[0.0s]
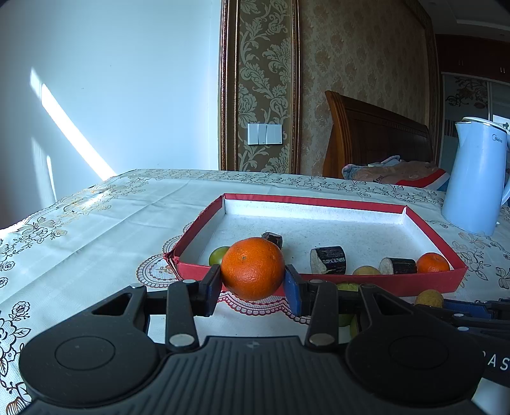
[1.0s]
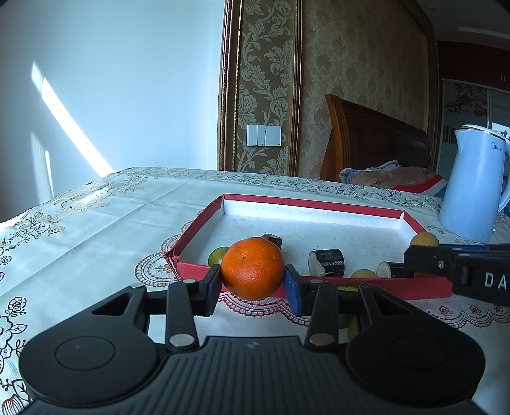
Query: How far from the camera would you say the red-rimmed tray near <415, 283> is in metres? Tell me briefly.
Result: In this image, the depth of the red-rimmed tray near <415, 283> is roughly 0.19m.
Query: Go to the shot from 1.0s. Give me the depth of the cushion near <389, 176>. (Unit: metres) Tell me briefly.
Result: The cushion near <389, 176> sits 1.16m from the camera.
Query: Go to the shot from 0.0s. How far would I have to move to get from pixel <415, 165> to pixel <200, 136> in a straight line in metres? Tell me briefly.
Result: The estimated distance from pixel <200, 136> to pixel <415, 165> is 1.45m.
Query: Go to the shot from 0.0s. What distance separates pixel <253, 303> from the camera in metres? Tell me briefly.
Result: The camera is separated from pixel <253, 303> by 0.21m.
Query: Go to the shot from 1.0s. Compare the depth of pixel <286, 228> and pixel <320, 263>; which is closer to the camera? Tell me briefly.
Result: Depth-wise, of pixel <286, 228> and pixel <320, 263>, the nearer is pixel <320, 263>.
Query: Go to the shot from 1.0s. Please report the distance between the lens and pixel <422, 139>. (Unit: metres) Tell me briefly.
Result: The z-distance from the camera to pixel <422, 139> is 1.94m.
